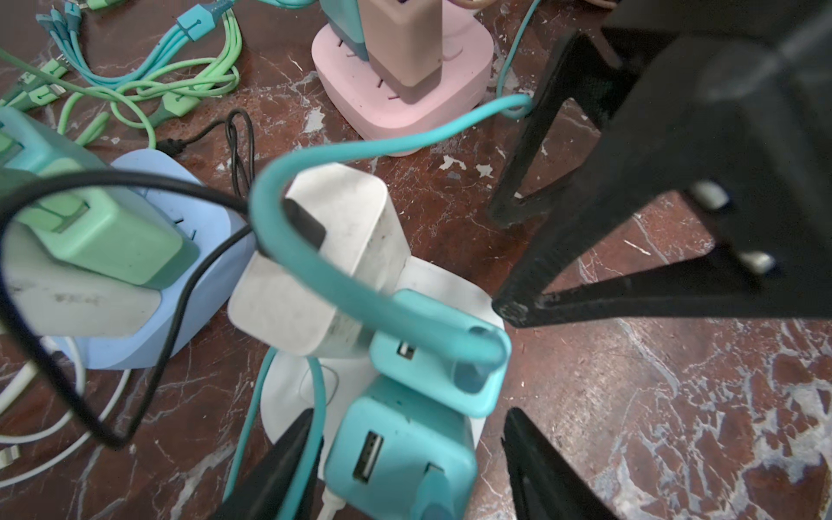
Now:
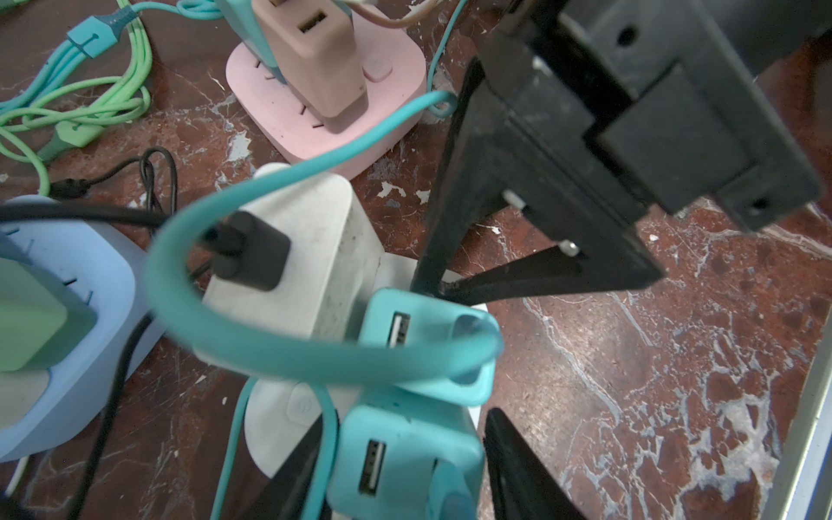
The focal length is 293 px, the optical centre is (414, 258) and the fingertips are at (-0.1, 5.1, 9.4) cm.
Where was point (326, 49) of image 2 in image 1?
[416, 20]
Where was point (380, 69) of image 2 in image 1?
[452, 49]
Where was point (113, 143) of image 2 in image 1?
[206, 114]
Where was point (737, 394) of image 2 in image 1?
[807, 378]
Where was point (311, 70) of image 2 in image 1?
[401, 39]
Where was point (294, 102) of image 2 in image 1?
[372, 77]
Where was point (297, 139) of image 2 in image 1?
[373, 109]
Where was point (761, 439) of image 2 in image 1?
[831, 425]
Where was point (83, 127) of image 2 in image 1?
[184, 99]
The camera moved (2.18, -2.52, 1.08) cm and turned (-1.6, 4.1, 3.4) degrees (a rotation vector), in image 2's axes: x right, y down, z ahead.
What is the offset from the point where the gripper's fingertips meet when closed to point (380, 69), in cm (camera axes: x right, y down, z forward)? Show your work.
In image 1: (452, 49)
Lens distortion: small
Corrected for the turn = (452, 49) rotated by (1.6, -4.1, -3.4) degrees = (419, 36)
Disparity in x = 419 - 380 = 39 px
Pixels from centre = 419 - 414 = 5 px
Depth = (focal length × move right - pixels from centre × move ahead) / disparity = (293 × 2.18 - 5 × 1.08) / 39 = (638.74 - 5.4) / 39 = 633.34 / 39 = 16.2 cm
Right of the camera ≈ -1.9 cm
Down from the camera ≈ -9.8 cm
From the fingertips = (right, down, depth) - fingertips = (-1.9, -9.8, 16.2) - (-0.1, 5.1, 9.4) = (-1.8, -14.9, 6.8) cm
Between the fingers? no
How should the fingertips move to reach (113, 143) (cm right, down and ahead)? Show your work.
In image 1: (206, 114)
Lens distortion: small
Corrected for the turn = (206, 114) rotated by (1.6, -4.1, -3.4) degrees = (160, 109)
Disparity in x = 160 - 113 = 47 px
Pixels from centre = 160 - 414 = -254 px
Depth = (focal length × move right - pixels from centre × move ahead) / disparity = (293 × 2.18 - (-254) × 1.08) / 47 = (638.74 - (-274.32)) / 47 = 913.06 / 47 = 19.4 cm
Right of the camera ≈ -20.1 cm
Down from the camera ≈ -7.2 cm
From the fingertips = (right, down, depth) - fingertips = (-20.1, -7.2, 19.4) - (-0.1, 5.1, 9.4) = (-20.0, -12.3, 10.0) cm
Between the fingers? no
